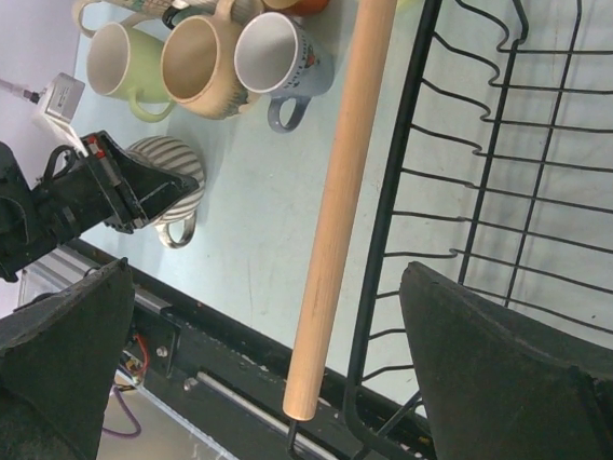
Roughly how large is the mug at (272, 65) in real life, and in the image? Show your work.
Actual size ≈ 8.4 cm
Edge pixels: (241, 37), (310, 99)
Size in the image = √((310 - 241)² + (99 - 37)²) = 93 px
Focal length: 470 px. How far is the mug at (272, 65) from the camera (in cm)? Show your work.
Depth = focal length × actual size / size in the image = 470 × 8.4 / 93 = 42.5 cm
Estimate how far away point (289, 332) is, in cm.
49.6
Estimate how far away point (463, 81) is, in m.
0.388
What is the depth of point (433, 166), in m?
0.403
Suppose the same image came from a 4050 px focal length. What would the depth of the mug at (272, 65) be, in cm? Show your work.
Depth = focal length × actual size / size in the image = 4050 × 8.4 / 93 = 365.8 cm
